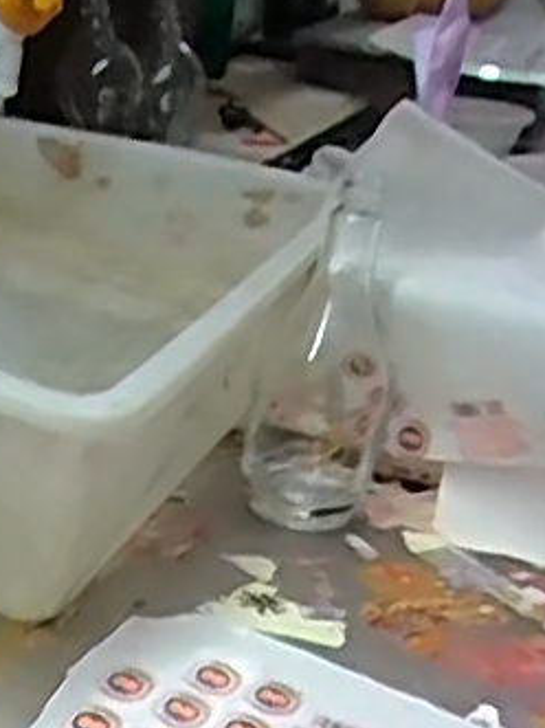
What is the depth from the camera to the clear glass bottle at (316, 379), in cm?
77.8
